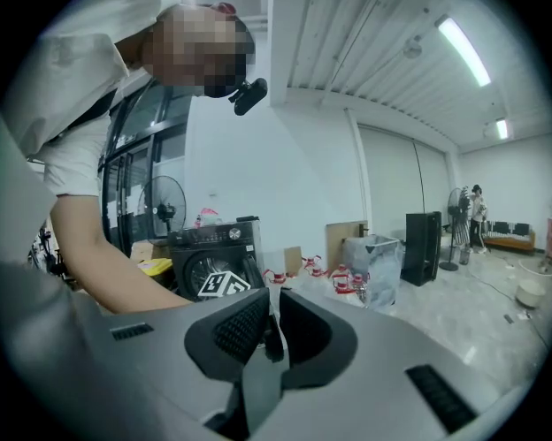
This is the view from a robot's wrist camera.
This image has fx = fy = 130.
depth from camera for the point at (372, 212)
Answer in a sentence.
The point at (372, 212) sits about 1.82 meters away.
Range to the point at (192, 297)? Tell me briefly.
Around 0.79 meters.
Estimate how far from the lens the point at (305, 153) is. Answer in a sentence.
That's 1.57 meters.
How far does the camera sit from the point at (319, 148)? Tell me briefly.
About 1.58 meters from the camera.
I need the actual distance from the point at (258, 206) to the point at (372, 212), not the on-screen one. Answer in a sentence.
I'd say 1.73 meters.
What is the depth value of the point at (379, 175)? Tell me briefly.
Looks like 1.82 meters.
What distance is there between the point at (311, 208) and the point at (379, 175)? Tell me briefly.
approx 1.42 meters
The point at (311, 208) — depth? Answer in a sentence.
The camera is 1.59 meters from the point at (311, 208).
